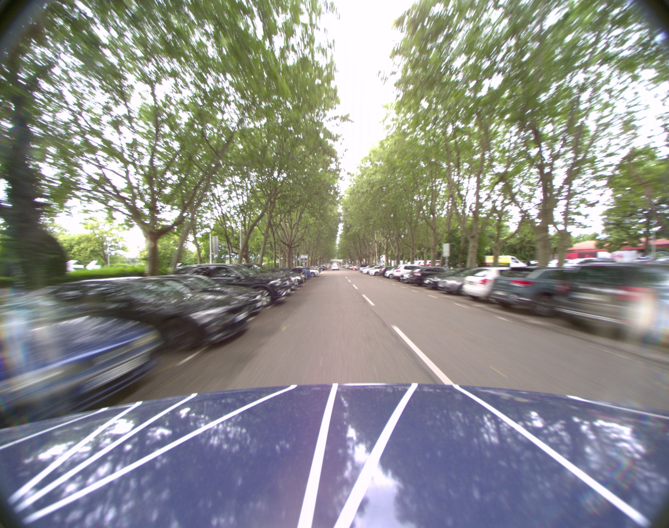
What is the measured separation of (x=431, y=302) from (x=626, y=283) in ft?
19.7

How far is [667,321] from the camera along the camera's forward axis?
4.72 meters

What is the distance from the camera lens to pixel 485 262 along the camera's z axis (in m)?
33.0

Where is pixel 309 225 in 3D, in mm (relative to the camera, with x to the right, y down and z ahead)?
(-4664, -7441, 42229)

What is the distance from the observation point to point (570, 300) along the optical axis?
18.7ft

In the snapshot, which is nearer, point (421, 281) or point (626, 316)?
point (626, 316)

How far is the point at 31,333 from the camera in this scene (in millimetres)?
2893

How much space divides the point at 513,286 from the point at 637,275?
2833 millimetres

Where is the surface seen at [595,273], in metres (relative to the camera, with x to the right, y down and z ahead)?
(5.73, 0.16, 5.19)

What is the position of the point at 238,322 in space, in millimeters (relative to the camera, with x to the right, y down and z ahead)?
(-2077, 1199, 5021)

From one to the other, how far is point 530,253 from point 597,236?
11832mm

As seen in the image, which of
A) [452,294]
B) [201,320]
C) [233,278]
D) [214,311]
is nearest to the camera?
[201,320]

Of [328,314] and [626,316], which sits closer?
[626,316]

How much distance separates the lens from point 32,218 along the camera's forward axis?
1092 cm

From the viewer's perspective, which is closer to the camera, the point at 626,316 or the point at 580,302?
the point at 626,316

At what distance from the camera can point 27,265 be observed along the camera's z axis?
11.0 m

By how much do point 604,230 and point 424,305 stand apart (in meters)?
38.6

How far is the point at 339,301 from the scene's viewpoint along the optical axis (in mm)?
10777

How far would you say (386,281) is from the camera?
74.9ft

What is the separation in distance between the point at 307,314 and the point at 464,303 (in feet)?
23.0

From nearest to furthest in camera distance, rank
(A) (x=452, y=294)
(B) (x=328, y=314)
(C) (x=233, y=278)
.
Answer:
(B) (x=328, y=314), (C) (x=233, y=278), (A) (x=452, y=294)

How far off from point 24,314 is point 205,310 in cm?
219

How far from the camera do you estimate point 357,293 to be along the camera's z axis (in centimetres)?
1363
